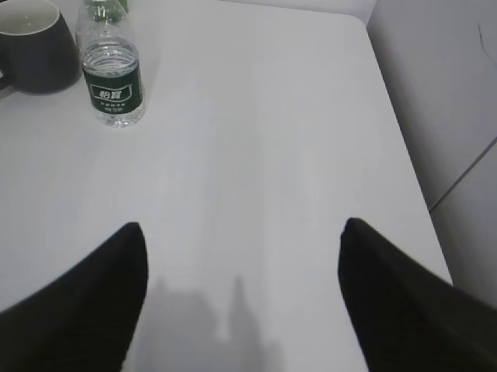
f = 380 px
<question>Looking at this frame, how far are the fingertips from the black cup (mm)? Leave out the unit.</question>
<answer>408</answer>
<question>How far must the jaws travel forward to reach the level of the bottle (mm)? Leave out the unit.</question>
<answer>289</answer>
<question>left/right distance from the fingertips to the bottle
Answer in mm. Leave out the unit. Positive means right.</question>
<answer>-129</answer>
